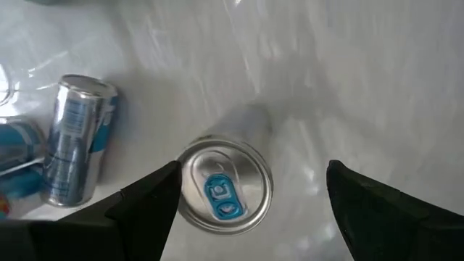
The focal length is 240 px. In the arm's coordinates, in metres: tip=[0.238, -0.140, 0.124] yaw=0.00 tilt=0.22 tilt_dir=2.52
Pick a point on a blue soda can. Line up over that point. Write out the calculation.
Blue soda can: at (225, 188)
Going straight down, the gripper lands at: (257, 163)
Gap right in the image ≈ -0.017 m
Gap up in the image ≈ -0.015 m
Image right, in the arm's axes = (cos(yaw), sin(yaw)) = (cos(0.00), sin(0.00)) = (1.000, 0.000)
Image up, in the arm's axes = (-sin(yaw), cos(yaw)) = (0.000, 1.000)
Move = gap right * image right + gap up * image up = -0.017 * (1.000, 0.000) + (-0.015) * (0.000, 1.000) = (-0.017, -0.015) m
Goal = tip + move = (0.238, -0.140) + (-0.017, -0.015) = (0.221, -0.155) m
Distance to move = sqrt((-0.017)^2 + (-0.015)^2) = 0.023 m
Lined up to begin with (within 0.02 m)? 0.023 >= 0.02, so no
